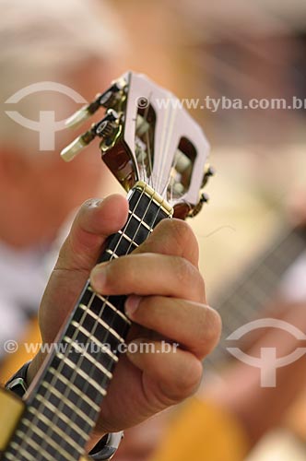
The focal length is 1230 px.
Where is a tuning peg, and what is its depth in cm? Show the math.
Position in the image: (97, 103)
Endpoints: (66, 125), (125, 83)
Size in the image = sqrt((125 - 66)**2 + (125 - 83)**2) = 72 px
True size ~ 4.5 cm
Distance = focal length * true size / size in the image = 1230 * 4.5 / 72 = 76.9 cm
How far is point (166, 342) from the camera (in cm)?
67.2
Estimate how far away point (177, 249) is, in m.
0.672
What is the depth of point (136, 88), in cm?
76.1
